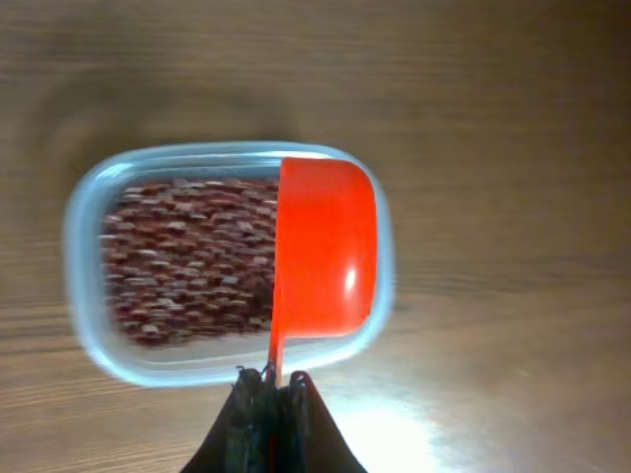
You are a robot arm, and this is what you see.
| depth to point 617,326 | 390 mm |
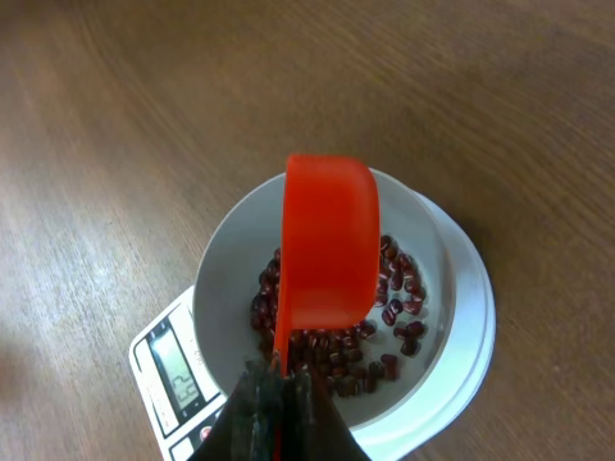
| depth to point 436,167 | 278 mm |
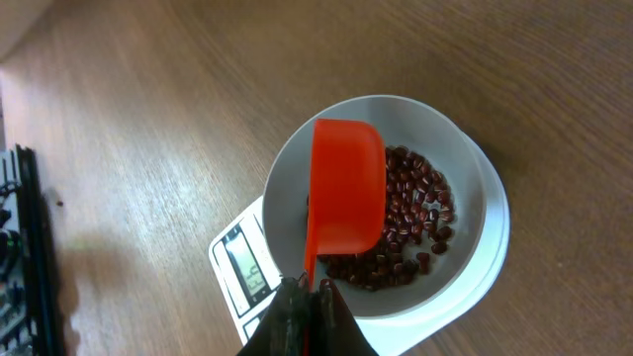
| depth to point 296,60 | 340 mm |
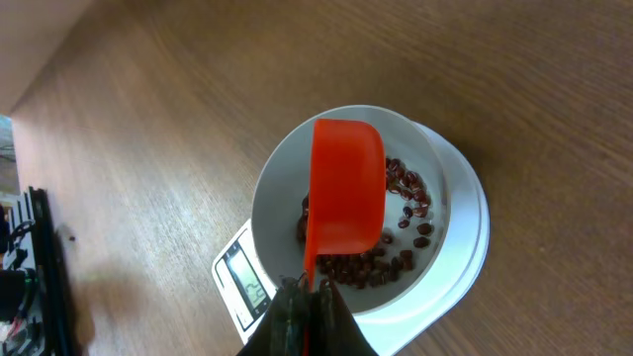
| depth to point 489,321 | 202 mm |
